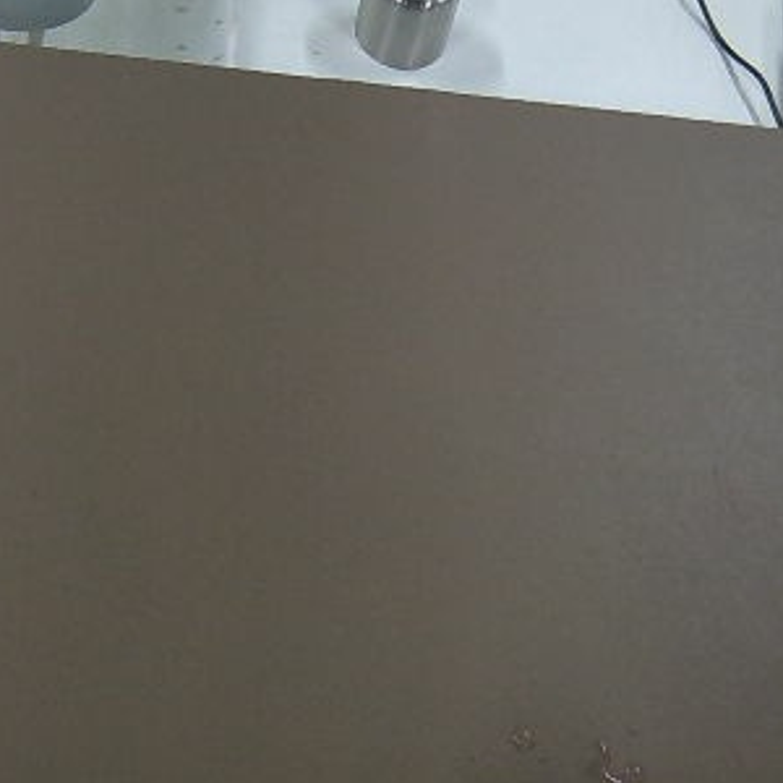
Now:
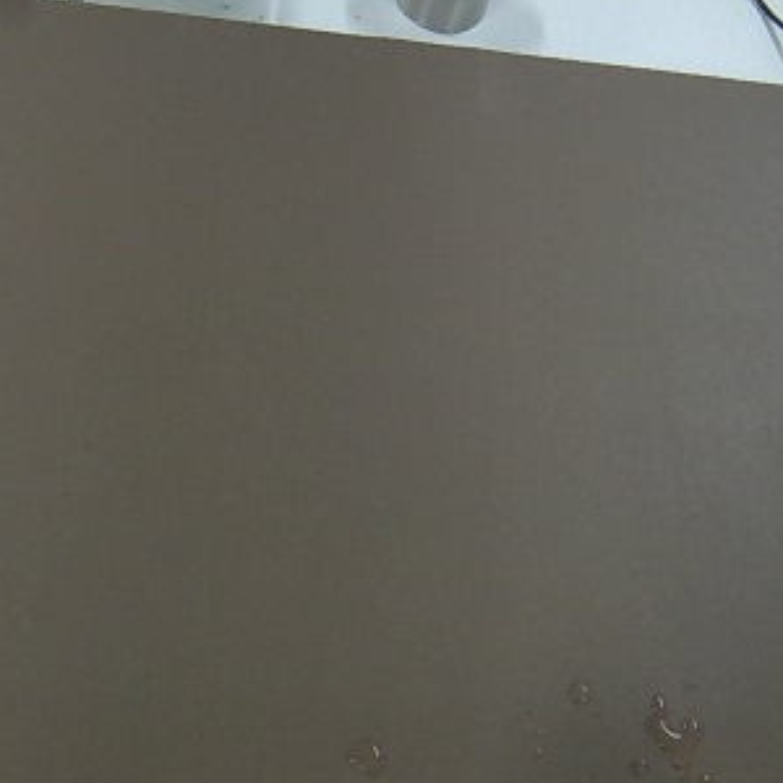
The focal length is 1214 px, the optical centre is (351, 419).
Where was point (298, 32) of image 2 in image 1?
[252, 75]
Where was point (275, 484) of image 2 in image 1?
[222, 530]
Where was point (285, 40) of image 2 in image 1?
[238, 83]
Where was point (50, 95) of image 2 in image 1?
[3, 140]
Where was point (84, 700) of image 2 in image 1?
[27, 751]
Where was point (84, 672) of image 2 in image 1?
[28, 722]
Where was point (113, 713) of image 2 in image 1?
[56, 764]
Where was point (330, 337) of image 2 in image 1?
[278, 382]
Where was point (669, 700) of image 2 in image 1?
[612, 744]
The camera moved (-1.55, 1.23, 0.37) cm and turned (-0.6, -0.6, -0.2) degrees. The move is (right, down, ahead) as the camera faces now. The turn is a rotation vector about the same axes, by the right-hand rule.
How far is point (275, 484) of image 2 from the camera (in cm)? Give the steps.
Same point in image 1: (222, 530)
Lens distortion: small
Without the rotation = (222, 530) rotated by (0.6, 0.6, 0.2) degrees = (235, 517)
Disparity in x = 235 − 275 = -40 px
Pixels from centre = 235 − 351 = -116 px
Depth = (focal length × move right − pixels from centre × move ahead) / disparity = (1214 × (-1.55) − (-116) × 0.37) / (-40) = (-1881.7 − (-42.92)) / (-40) = -1838.78 / (-40) = 46.0 cm
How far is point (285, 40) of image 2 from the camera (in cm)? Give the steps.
Same point in image 1: (238, 83)
Lens distortion: small
Without the rotation = (238, 83) rotated by (0.6, 0.6, 0.2) degrees = (252, 69)
Disparity in x = 252 − 285 = -33 px
Pixels from centre = 252 − 351 = -99 px
Depth = (focal length × move right − pixels from centre × move ahead) / disparity = (1214 × (-1.55) − (-99) × 0.37) / (-33) = (-1881.7 − (-36.63)) / (-33) = -1845.07 / (-33) = 55.9 cm
